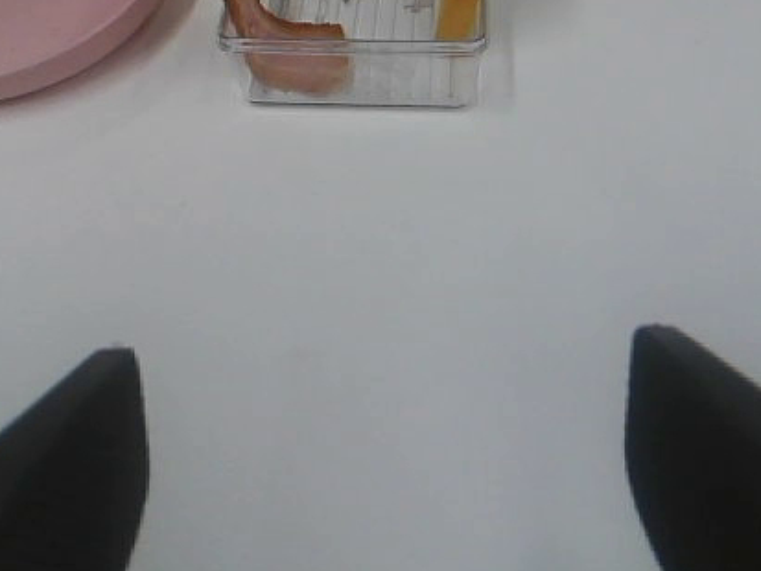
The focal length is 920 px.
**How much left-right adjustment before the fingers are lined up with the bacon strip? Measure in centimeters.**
2.7 centimetres to the left

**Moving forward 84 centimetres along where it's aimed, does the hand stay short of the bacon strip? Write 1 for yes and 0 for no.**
0

